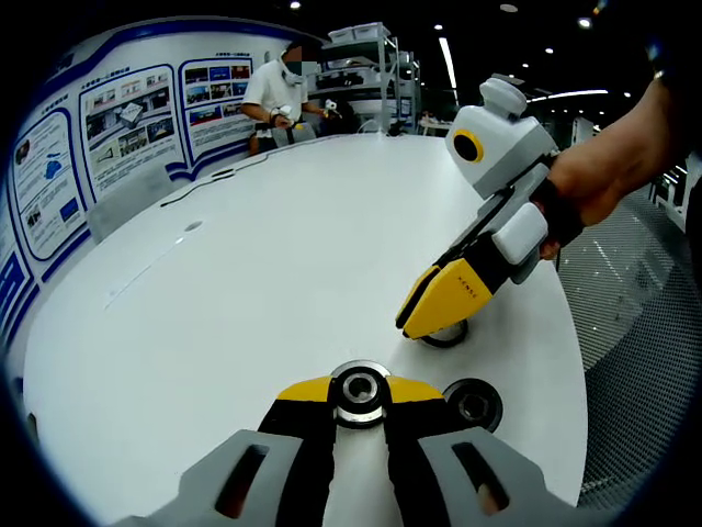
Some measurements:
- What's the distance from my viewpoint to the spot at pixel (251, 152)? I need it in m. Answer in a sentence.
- From the viewpoint of this photo, the spot at pixel (251, 152) is 2.175 m away.
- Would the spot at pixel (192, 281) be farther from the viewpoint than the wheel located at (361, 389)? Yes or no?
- Yes
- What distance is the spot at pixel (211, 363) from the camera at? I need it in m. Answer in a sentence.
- From the lens, the spot at pixel (211, 363) is about 0.154 m away.
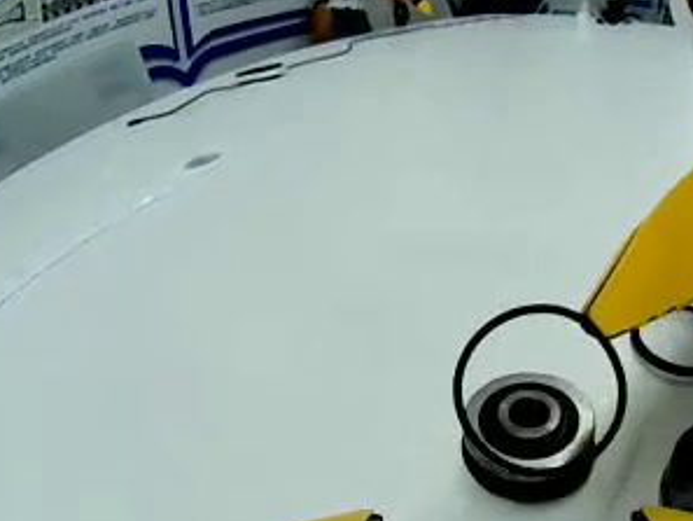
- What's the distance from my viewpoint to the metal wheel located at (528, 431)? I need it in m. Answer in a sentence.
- From the viewpoint of this photo, the metal wheel located at (528, 431) is 0.134 m away.
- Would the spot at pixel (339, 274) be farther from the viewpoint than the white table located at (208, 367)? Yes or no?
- Yes
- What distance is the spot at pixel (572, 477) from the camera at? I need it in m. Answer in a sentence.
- From the lens, the spot at pixel (572, 477) is about 0.128 m away.
